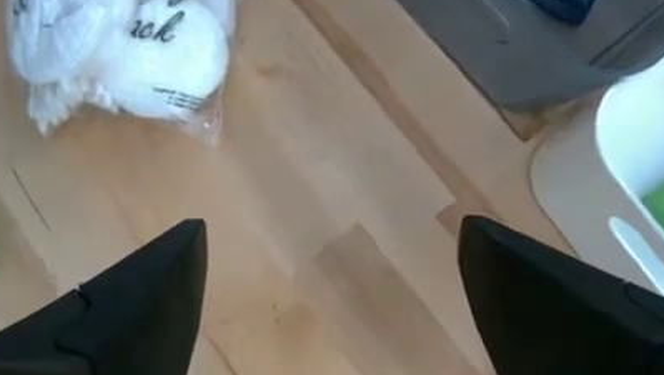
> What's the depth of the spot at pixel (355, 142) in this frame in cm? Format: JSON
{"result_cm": 27.0}
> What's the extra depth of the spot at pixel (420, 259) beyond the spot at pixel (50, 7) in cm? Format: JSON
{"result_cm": 4.7}
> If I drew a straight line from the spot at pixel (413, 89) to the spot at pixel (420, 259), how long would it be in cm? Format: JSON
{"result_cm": 8.4}
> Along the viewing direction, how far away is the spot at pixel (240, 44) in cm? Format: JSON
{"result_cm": 27.5}
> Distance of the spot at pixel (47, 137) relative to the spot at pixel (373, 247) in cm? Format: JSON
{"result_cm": 17.1}
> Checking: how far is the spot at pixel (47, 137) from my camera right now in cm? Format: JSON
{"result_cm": 26.3}
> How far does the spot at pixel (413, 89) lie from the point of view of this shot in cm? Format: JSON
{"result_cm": 27.5}
